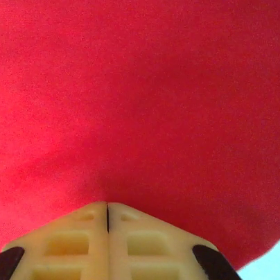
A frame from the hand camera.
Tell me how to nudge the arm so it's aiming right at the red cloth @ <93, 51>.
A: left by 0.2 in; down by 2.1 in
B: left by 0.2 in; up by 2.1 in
B
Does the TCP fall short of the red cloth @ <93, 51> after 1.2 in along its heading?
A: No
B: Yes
A
